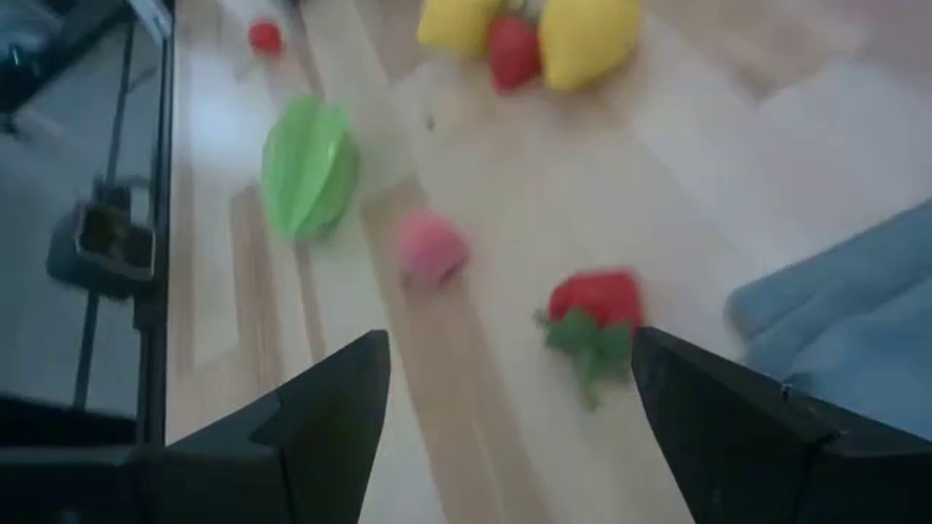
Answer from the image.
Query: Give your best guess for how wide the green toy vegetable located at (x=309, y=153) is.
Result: 0.047 metres
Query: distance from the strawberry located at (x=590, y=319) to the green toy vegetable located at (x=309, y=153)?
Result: 0.168 metres
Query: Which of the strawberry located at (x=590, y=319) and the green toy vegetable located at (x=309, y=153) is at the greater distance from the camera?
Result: The green toy vegetable
